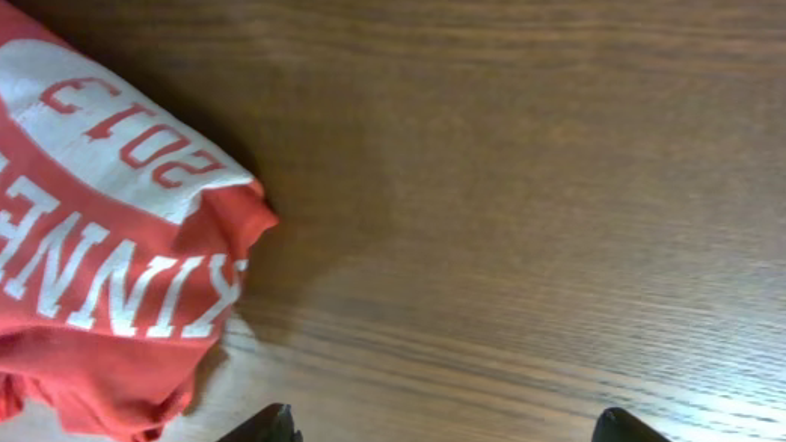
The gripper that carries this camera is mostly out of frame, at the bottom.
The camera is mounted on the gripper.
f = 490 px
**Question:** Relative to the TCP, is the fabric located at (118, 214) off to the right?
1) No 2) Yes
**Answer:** 1

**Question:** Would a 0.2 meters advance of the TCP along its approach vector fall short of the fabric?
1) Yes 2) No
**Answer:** 2

